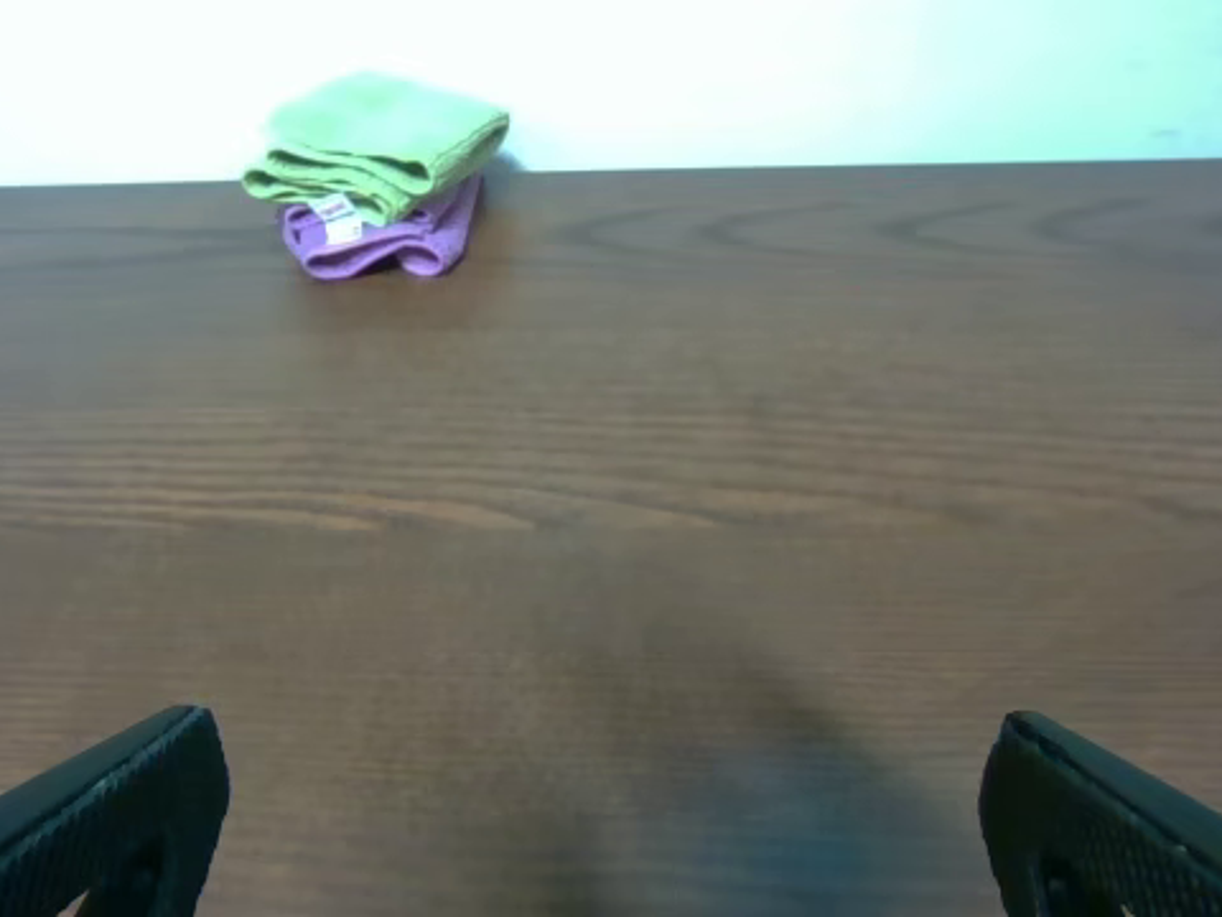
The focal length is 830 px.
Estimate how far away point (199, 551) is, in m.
0.32
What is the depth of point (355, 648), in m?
0.28
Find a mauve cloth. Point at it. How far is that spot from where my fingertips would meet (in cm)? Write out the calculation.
Where the fingertips would meet: pixel (590, 752), depth: about 9.5 cm
Mauve cloth: pixel (423, 240), depth: about 46.2 cm
Forward = object depth - fingertip depth = 46.2 - 9.5 = 36.7 cm
Right of the fingertips: about -9.7 cm
Down from the fingertips: about -15.6 cm
Total distance = sqrt(forward^2 + right^2 + down^2) = sqrt(36.7^2 + (-9.7)^2 + (-15.6)^2) = 41.0 cm
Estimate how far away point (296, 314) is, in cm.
45.4
